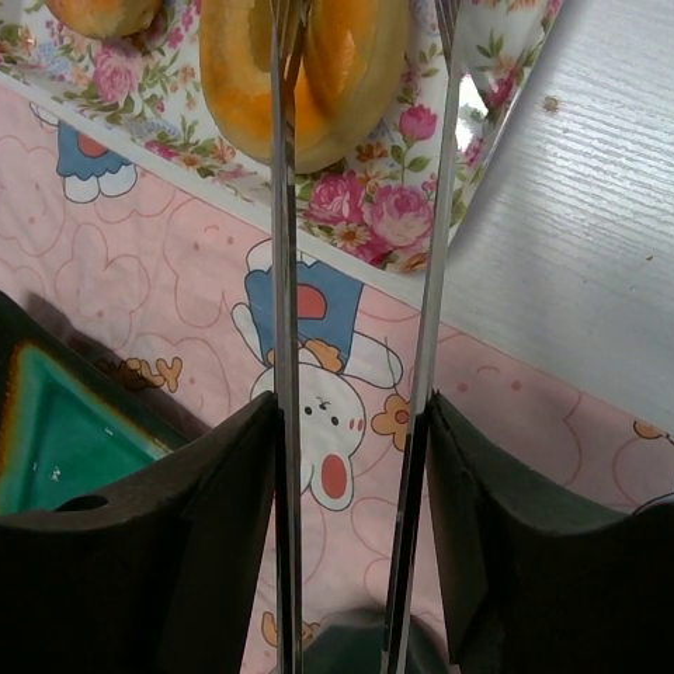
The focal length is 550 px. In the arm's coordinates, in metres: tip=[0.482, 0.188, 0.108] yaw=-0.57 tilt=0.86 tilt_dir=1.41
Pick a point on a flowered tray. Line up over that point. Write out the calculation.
Flowered tray: at (134, 84)
Spot straight below the gripper: (452, 362)
Error right in the image ≈ -0.168 m
Error up in the image ≈ 0.132 m
Image right, in the arm's axes = (cos(yaw), sin(yaw)) = (cos(-0.57), sin(-0.57)) = (0.842, -0.540)
Image up, in the arm's axes = (-sin(yaw), cos(yaw)) = (0.540, 0.842)
Move = error right × image right + error up × image up = -0.168 × (0.842, -0.540) + 0.132 × (0.540, 0.842) = (-0.070, 0.202) m
Target = tip + move = (0.482, 0.188) + (-0.070, 0.202) = (0.412, 0.390) m
Length of the move = √((-0.070)² + 0.202²) = 0.214 m
Lined up before moving (within 0.02 m)? 0.214 ≥ 0.02, so no
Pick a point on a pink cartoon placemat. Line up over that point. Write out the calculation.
Pink cartoon placemat: at (141, 274)
Spot straight below the gripper: (452, 362)
Error right in the image ≈ -0.175 m
Error up in the image ≈ 0.036 m
Image right, in the arm's axes = (cos(yaw), sin(yaw)) = (cos(-0.57), sin(-0.57)) = (0.842, -0.540)
Image up, in the arm's axes = (-sin(yaw), cos(yaw)) = (0.540, 0.842)
Move = error right × image right + error up × image up = -0.175 × (0.842, -0.540) + 0.036 × (0.540, 0.842) = (-0.128, 0.125) m
Target = tip + move = (0.482, 0.188) + (-0.128, 0.125) = (0.354, 0.313) m
Length of the move = √((-0.128)² + 0.125²) = 0.179 m
Lined up before moving (within 0.02 m)? 0.179 ≥ 0.02, so no
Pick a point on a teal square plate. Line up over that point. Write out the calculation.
Teal square plate: at (56, 431)
Spot straight below the gripper: (452, 362)
Error right in the image ≈ -0.251 m
Error up in the image ≈ -0.060 m
Image right, in the arm's axes = (cos(yaw), sin(yaw)) = (cos(-0.57), sin(-0.57)) = (0.842, -0.540)
Image up, in the arm's axes = (-sin(yaw), cos(yaw)) = (0.540, 0.842)
Move = error right × image right + error up × image up = -0.251 × (0.842, -0.540) + (-0.060) × (0.540, 0.842) = (-0.244, 0.085) m
Target = tip + move = (0.482, 0.188) + (-0.244, 0.085) = (0.238, 0.273) m
Length of the move = √((-0.244)² + 0.085²) = 0.258 m
Lined up before moving (within 0.02 m)? 0.258 ≥ 0.02, so no
